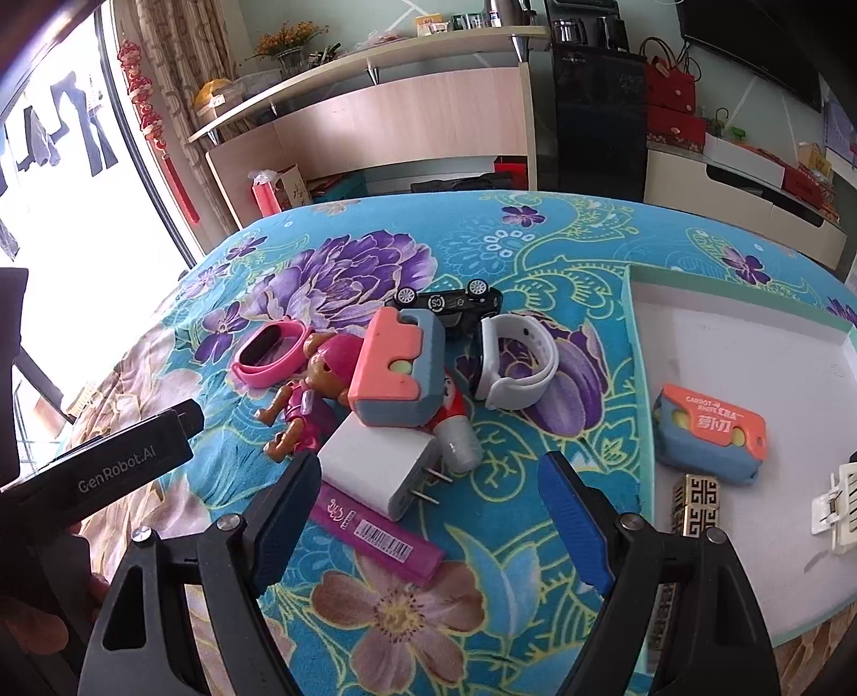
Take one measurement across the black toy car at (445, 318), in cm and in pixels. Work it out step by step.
Physical size: about 2.9 cm
Opposite edges: (443, 290), (448, 338)
Size in the image = sqrt((448 - 443)^2 + (338 - 290)^2) = 48 px
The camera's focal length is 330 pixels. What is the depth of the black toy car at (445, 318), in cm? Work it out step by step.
Depth = focal length * physical size / size in the image = 330 * 2.9 / 48 = 19.9 cm
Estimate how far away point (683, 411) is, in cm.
12.1
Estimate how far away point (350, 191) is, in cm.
145.4
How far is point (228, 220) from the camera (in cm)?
118.8
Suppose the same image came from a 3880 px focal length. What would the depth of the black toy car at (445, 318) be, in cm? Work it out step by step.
Depth = focal length * physical size / size in the image = 3880 * 2.9 / 48 = 234.4 cm
